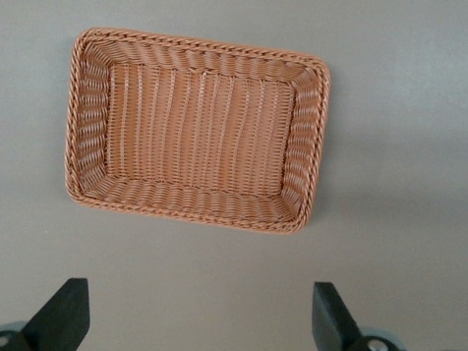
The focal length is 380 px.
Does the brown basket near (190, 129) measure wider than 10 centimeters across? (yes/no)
yes
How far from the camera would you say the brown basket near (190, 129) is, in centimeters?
I'd say 57.0 centimeters.
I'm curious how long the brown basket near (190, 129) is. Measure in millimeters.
That's around 343 millimeters.
